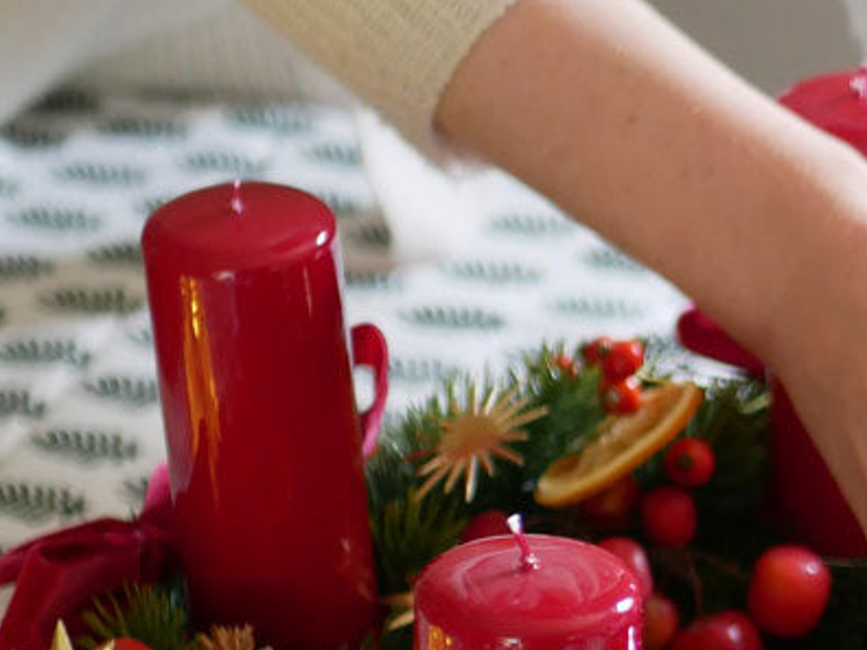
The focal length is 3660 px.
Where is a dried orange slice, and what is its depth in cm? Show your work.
Pixel: (620, 445)
Edges: (539, 502), (697, 386)
Apparent size = sqrt((697 - 539)^2 + (502 - 386)^2) = 196 px
Real size ≈ 5.7 cm
Depth = focal length * real size / apparent size = 3660 * 5.7 / 196 = 106.4 cm
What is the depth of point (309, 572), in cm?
103.9
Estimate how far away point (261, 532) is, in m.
1.028
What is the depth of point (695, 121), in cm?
104.5
